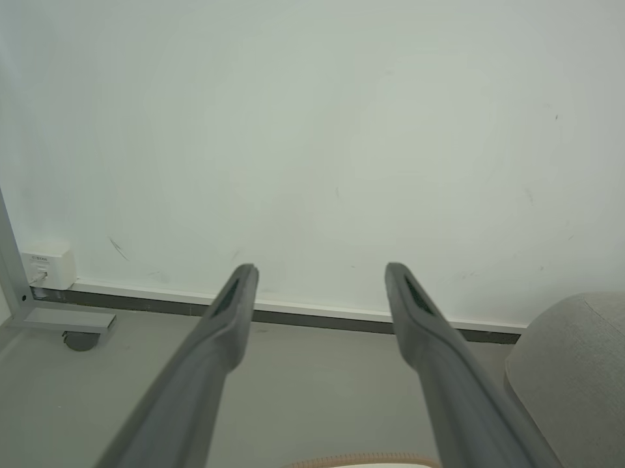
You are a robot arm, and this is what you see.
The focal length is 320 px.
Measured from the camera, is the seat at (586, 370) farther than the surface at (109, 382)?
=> no
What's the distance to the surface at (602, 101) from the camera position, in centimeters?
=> 60.8 cm
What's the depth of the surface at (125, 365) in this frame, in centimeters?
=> 63.4 cm
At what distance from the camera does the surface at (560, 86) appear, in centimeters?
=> 59.4 cm
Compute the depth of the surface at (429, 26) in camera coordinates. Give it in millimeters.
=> 547 mm
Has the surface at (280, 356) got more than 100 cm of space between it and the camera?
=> no
